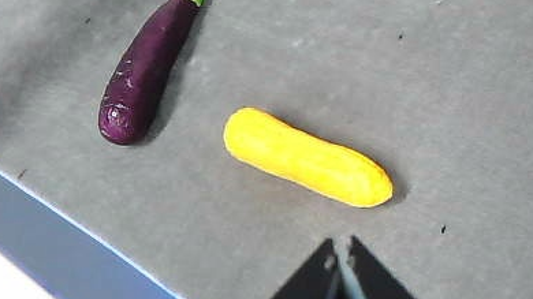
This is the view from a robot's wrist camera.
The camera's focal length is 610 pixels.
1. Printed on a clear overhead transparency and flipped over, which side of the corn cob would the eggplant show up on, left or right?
right
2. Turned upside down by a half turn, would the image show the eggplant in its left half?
no
